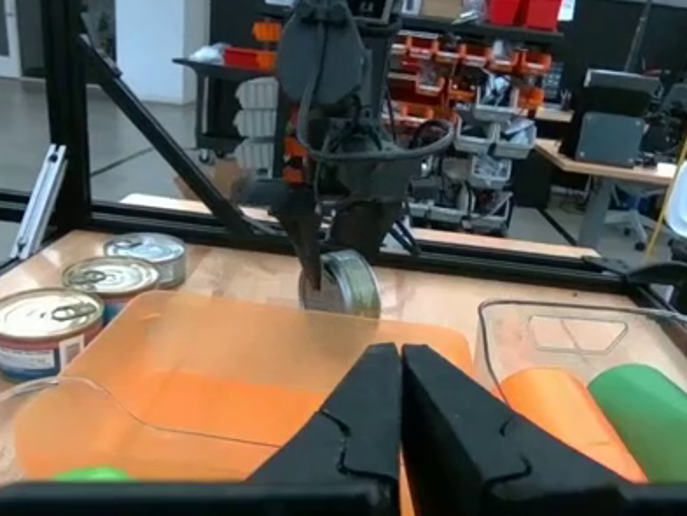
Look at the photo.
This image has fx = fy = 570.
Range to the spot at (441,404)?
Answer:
7.7 cm
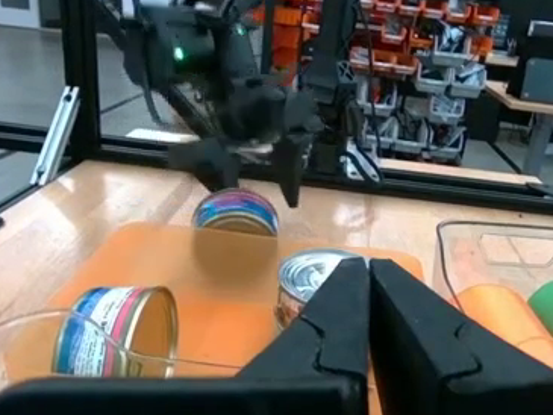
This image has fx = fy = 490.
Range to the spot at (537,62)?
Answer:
194.7 cm
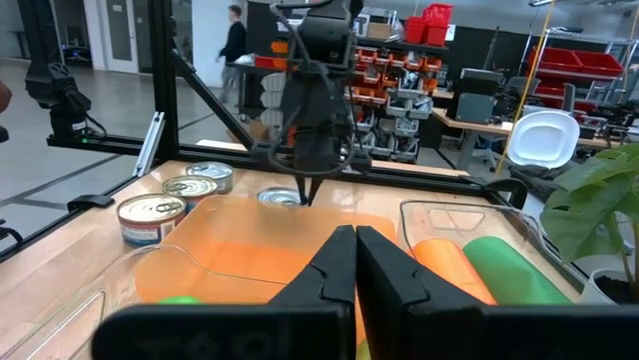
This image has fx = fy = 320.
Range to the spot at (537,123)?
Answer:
187.9 cm
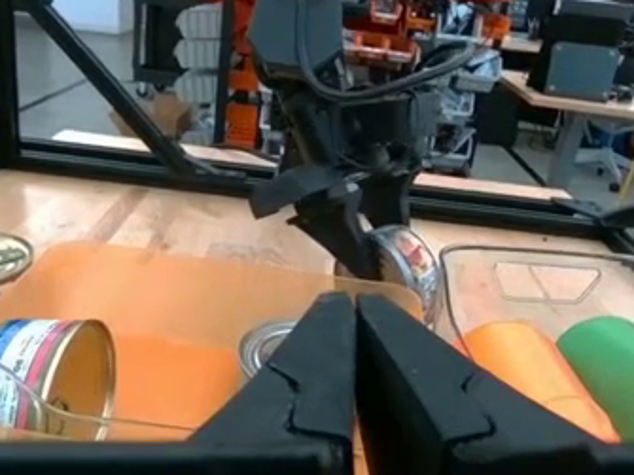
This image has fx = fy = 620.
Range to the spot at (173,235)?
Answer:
58.0 cm
